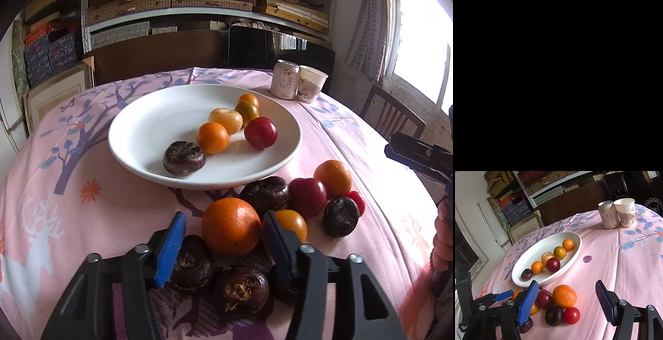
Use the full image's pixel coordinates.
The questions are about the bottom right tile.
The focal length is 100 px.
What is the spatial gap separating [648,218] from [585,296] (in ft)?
1.09

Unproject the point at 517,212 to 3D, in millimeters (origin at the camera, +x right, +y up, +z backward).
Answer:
(-651, 649, -1422)

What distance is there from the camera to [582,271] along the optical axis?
246 mm

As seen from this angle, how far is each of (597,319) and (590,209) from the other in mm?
1122

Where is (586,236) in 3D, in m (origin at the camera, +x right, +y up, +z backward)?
(0.098, 0.068, -0.358)

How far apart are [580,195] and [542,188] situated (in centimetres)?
45.9

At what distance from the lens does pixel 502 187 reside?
1.16 m

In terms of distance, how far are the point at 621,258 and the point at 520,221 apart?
1440 millimetres

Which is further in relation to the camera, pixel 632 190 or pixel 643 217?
pixel 632 190

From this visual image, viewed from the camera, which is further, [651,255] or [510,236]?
[510,236]

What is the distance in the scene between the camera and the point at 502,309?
64 mm

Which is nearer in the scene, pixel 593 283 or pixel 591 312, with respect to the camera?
pixel 591 312

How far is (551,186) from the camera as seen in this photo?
40.12 inches

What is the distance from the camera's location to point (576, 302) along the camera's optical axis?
18.9 centimetres

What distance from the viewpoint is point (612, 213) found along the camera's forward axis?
0.944 ft

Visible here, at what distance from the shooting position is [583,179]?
3.213ft

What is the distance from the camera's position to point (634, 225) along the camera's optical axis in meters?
0.26
